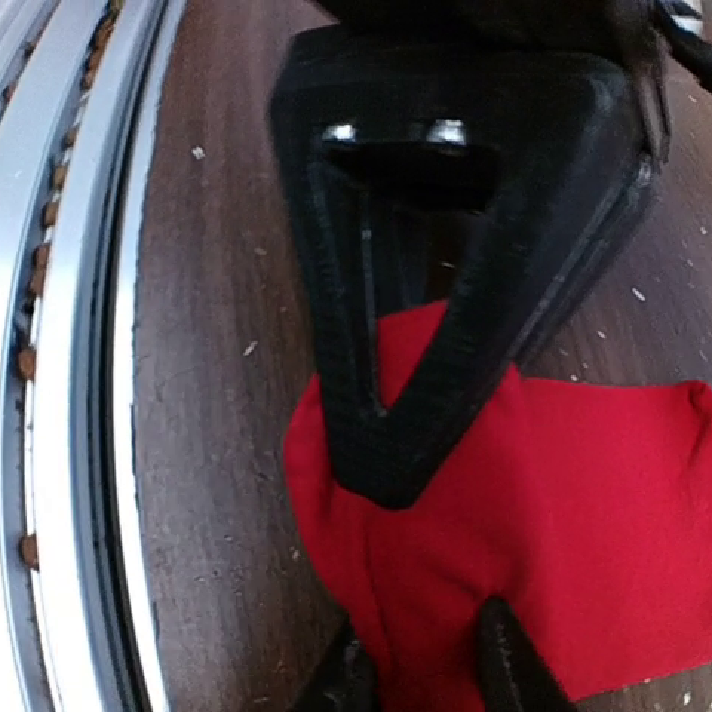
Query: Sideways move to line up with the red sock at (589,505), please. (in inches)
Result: 1.6 in right
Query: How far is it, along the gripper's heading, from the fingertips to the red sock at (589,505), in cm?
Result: approximately 2.9 cm
